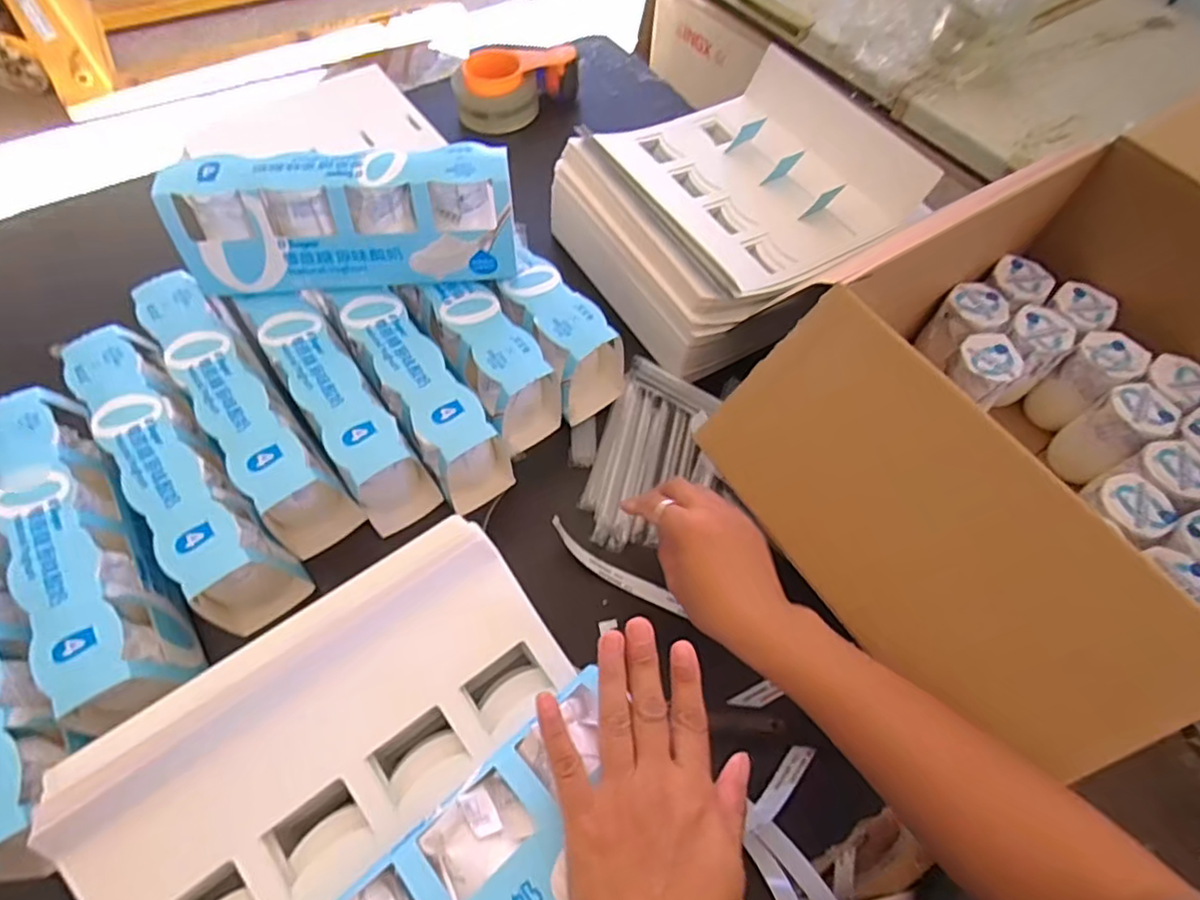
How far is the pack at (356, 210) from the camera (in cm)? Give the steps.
Edge pixels: (164, 228), (512, 209)
Real span: about 30.1 cm
Span in the image = sqrt((512 - 164)^2 + (228 - 209)^2) = 349 px
Focal length: about 640 px
Depth = focal length * real span / span in the image = 640 * 30.1 / 349 = 55.2 cm
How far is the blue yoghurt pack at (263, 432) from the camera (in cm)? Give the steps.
Edge pixels: (152, 279), (332, 547)
Real span: about 28.3 cm
Span in the image = sqrt((332 - 152)^2 + (547 - 279)^2) = 323 px
Depth = focal length * real span / span in the image = 640 * 28.3 / 323 = 56.1 cm
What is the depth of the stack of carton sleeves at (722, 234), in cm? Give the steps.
Edge pixels: (608, 303), (849, 98)
Real span: about 34.9 cm
Span in the image = sqrt((849 - 608)^2 + (303 - 98)^2) = 316 px
Depth = focal length * real span / span in the image = 640 * 34.9 / 316 = 70.7 cm
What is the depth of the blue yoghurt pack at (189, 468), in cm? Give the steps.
Edge pixels: (77, 338), (270, 624)
Real span: about 28.6 cm
Span in the image = sqrt((270 - 77)^2 + (624 - 338)^2) = 345 px
Depth = focal length * real span / span in the image = 640 * 28.6 / 345 = 53.1 cm
